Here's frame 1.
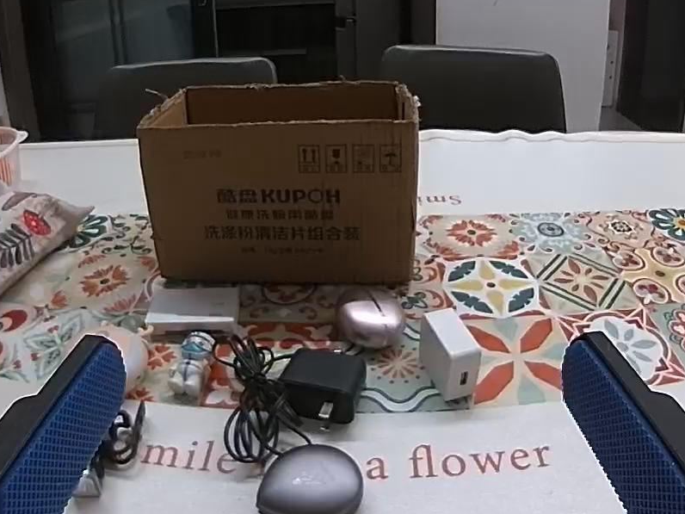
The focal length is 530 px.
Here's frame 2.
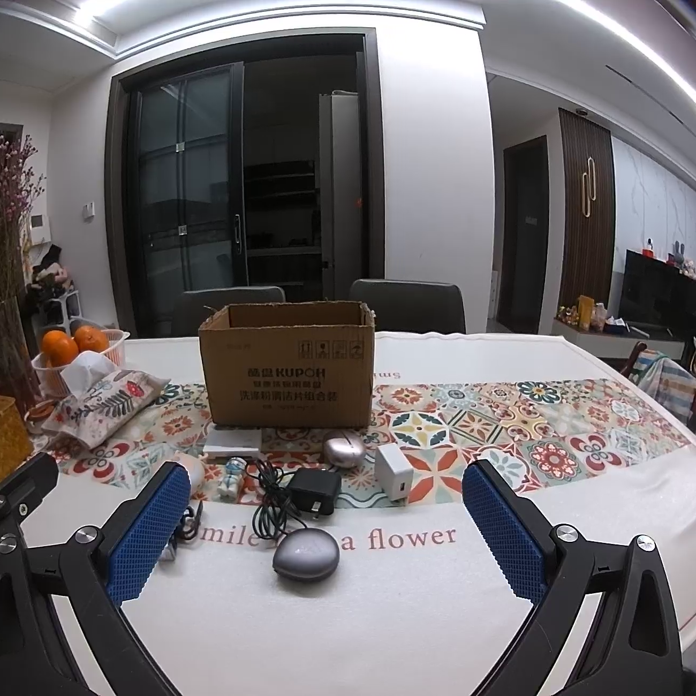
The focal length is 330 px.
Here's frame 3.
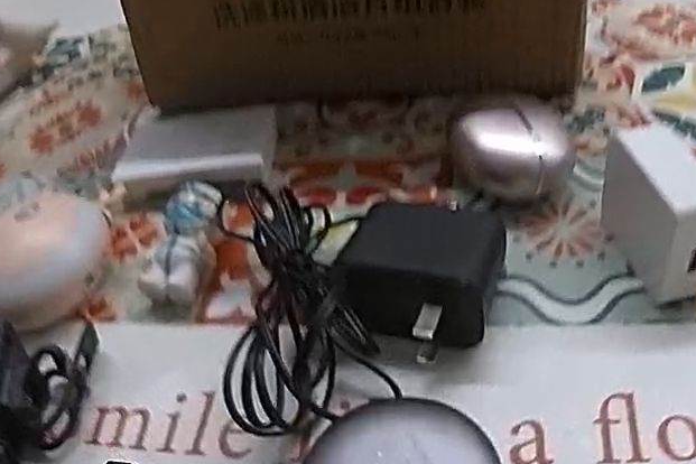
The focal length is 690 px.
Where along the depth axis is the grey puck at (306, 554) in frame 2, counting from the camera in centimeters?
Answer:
24.5 centimeters
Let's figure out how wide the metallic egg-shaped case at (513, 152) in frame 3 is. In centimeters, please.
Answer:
4.8 centimeters
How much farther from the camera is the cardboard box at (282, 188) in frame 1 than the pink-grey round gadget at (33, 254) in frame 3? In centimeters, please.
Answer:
18.9 centimeters
